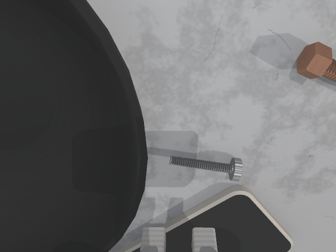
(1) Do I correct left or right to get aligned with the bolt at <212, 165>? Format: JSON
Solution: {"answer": "right"}
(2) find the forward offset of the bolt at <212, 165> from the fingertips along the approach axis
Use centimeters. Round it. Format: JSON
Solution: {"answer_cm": 7}
